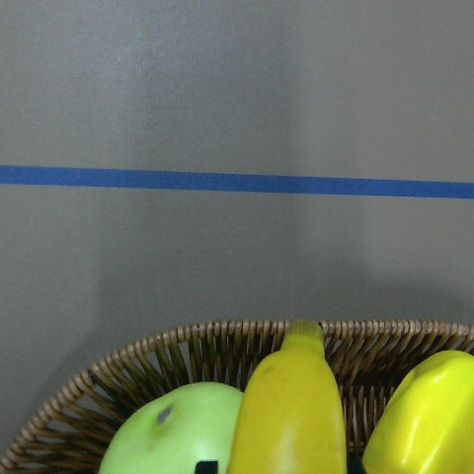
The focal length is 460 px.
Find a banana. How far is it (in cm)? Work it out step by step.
Position in the image: (289, 432)
Opposite edges: (243, 397), (339, 397)
Apparent span = 339 - 243 = 96 px
Physical span: about 2.9 cm
Distance from the camera = focal length * physical span / apparent span = 460 * 2.9 / 96 = 13.9 cm
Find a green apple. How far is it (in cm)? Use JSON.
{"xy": [184, 429], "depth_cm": 17.8}
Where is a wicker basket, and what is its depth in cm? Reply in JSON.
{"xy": [370, 355], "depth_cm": 22.8}
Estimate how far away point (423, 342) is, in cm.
22.6
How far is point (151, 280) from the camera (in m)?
0.25
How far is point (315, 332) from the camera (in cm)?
16.4
